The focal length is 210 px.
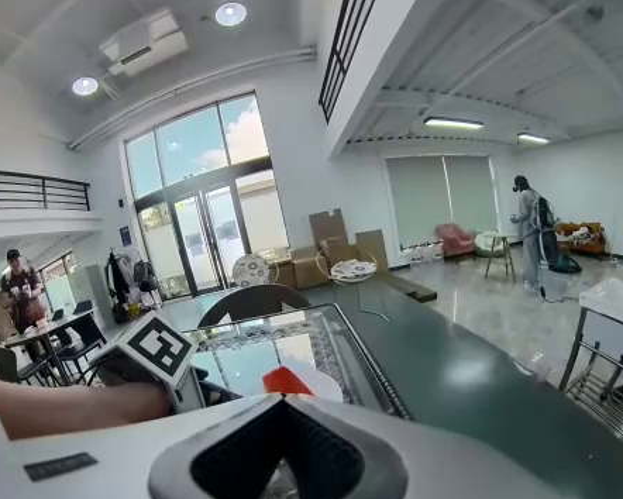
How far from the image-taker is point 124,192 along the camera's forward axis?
353.1 cm

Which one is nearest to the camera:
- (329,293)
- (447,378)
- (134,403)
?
(134,403)

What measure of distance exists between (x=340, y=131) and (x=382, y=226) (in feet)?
6.285

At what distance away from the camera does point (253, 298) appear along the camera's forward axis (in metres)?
0.977

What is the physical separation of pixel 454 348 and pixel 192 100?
5.520 m

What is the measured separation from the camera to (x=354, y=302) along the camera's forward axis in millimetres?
2247

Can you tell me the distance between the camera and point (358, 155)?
4.035 m

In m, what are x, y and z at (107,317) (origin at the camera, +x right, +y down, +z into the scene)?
(-4.364, 1.297, 3.222)

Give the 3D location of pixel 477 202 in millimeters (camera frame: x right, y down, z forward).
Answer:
(3675, -1161, 4260)

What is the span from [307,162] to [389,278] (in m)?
2.531

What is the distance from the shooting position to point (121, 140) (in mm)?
3523

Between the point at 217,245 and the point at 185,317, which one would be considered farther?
the point at 217,245

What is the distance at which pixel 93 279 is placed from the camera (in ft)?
10.567

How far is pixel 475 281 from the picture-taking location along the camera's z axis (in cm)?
274.4

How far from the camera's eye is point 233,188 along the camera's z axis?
4133 mm

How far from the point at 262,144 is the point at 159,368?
15.246 feet

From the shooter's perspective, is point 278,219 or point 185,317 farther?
point 278,219

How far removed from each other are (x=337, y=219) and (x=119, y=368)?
3836 mm

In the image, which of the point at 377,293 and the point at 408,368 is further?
the point at 377,293

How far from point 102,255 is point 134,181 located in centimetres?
183.4

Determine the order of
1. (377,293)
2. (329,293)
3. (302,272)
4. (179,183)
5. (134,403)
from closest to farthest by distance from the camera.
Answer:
(134,403) → (377,293) → (329,293) → (302,272) → (179,183)

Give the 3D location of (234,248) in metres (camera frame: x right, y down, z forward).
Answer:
(-1.589, -0.042, 4.273)

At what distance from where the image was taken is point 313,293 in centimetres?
290.7
